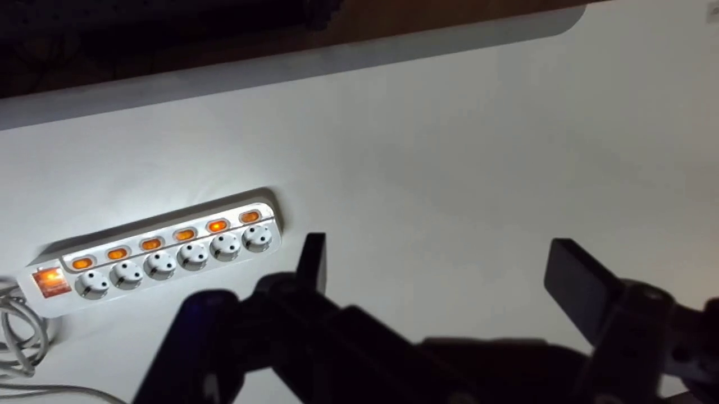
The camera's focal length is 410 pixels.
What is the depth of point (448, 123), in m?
0.584
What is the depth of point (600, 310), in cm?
12.8
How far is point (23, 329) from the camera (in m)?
0.547
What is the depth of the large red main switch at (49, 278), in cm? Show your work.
Physical size ≈ 3.6 cm
Edges: (44, 268), (58, 294)
Size in pixels = √((58 − 44)² + (294 − 268)²) = 30 px
Distance from the camera = focal length × physical size ÷ size in pixels = 410 × 3.6 ÷ 30 = 49.2 cm
